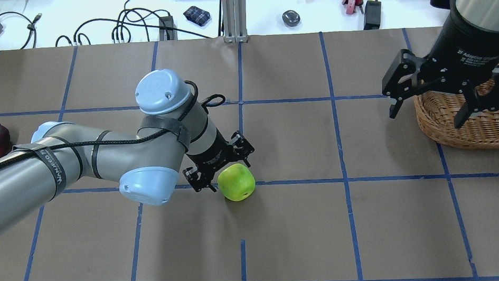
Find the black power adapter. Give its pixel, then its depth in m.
(373, 9), 1.174 m
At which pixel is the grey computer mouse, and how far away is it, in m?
(291, 18), 1.189 m
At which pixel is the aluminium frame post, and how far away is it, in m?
(234, 12), 0.974 m
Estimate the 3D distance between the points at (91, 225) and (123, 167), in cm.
39.8
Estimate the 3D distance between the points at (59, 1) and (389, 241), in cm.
132.7
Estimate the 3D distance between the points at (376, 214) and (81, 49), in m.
0.945
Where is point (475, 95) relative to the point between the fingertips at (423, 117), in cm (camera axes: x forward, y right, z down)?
-7.5, 2.8, -1.3
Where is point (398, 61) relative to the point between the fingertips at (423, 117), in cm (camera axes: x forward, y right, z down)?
-7.1, -6.8, -5.8
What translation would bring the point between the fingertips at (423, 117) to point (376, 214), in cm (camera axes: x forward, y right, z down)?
29.0, 4.1, 16.3
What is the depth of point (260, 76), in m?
1.015
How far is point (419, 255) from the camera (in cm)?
79.6
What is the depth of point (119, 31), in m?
1.175
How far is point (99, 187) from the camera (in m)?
0.904
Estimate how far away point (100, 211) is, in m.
0.875
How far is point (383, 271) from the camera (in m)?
0.779
